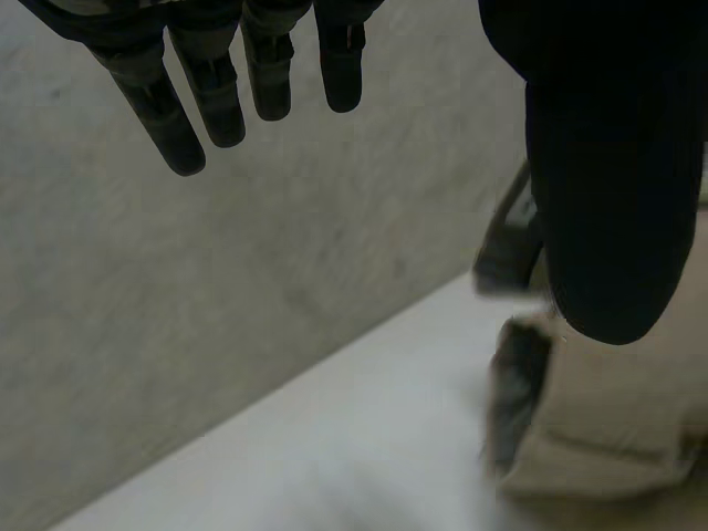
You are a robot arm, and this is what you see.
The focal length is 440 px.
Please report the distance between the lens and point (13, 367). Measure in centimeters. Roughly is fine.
53 centimeters
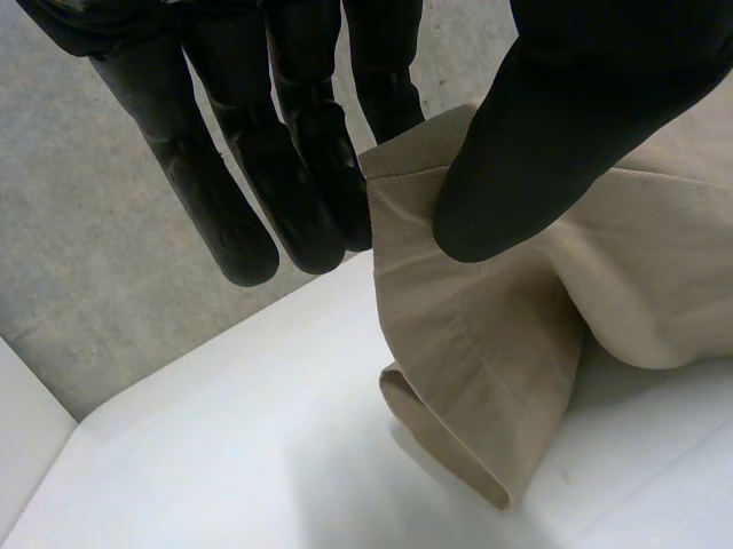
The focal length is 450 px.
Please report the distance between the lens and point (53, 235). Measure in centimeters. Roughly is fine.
58 centimeters
